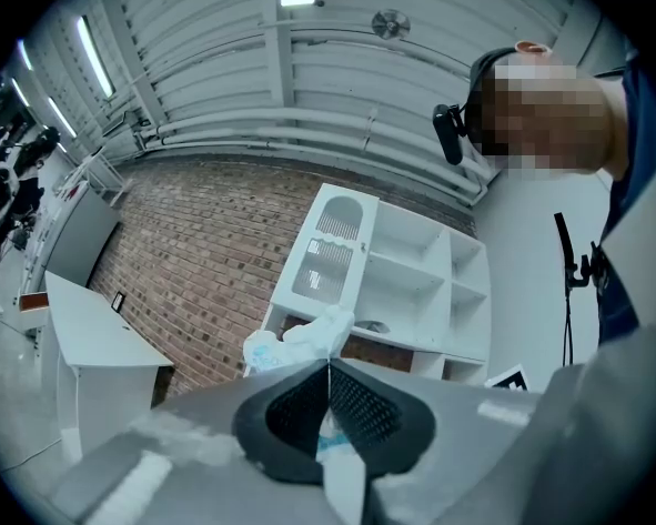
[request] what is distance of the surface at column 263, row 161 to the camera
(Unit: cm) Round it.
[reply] 128 cm.
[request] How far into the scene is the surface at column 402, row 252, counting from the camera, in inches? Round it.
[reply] 35 in.
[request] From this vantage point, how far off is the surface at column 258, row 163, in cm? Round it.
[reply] 126 cm.
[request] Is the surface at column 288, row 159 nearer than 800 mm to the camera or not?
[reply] No.
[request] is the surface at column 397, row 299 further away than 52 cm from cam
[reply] Yes.
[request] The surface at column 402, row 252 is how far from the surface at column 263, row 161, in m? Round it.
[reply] 1.32 m.
